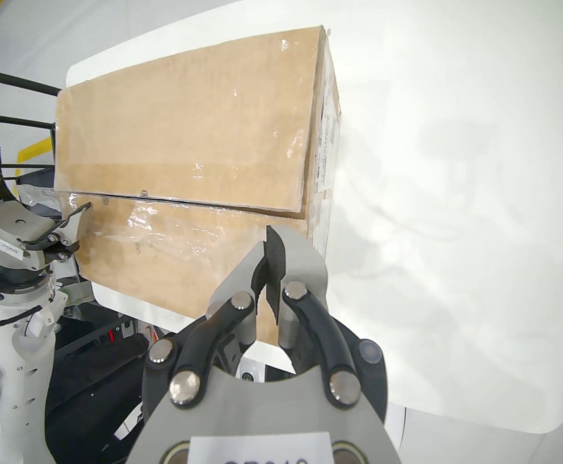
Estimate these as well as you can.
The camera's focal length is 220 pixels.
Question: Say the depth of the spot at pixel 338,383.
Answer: The spot at pixel 338,383 sits about 6 centimetres away.

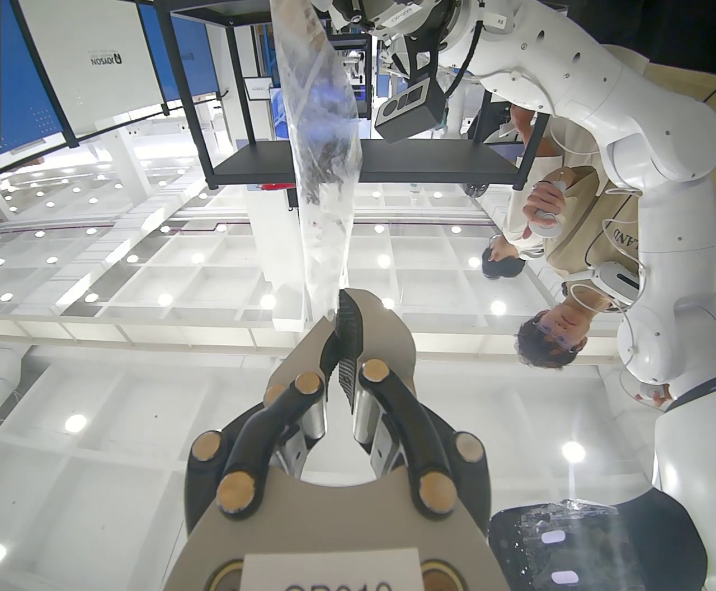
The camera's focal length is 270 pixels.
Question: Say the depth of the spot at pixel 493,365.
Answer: The spot at pixel 493,365 sits about 387 centimetres away.

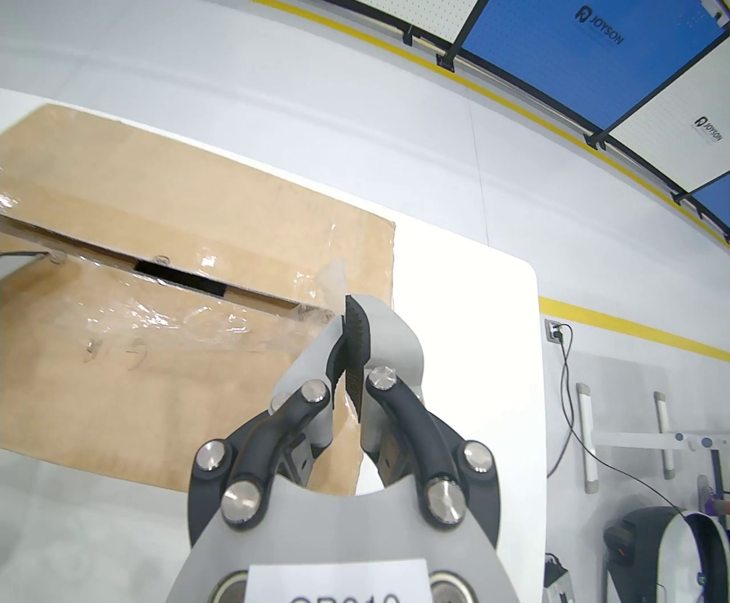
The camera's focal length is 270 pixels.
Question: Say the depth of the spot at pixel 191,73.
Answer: The spot at pixel 191,73 sits about 114 centimetres away.

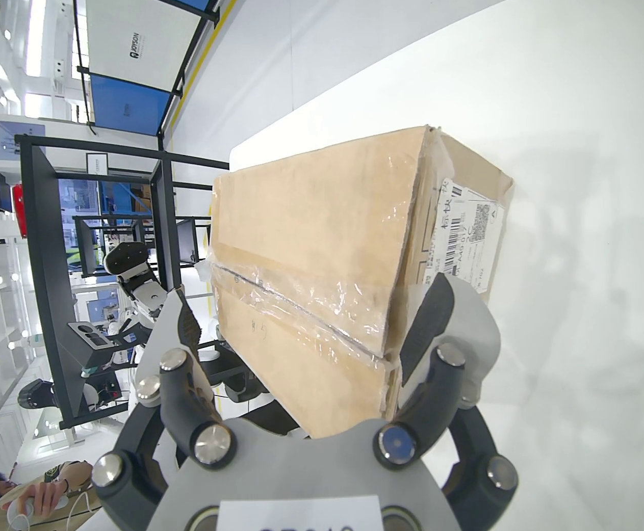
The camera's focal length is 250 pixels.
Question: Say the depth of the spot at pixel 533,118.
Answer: The spot at pixel 533,118 sits about 20 centimetres away.

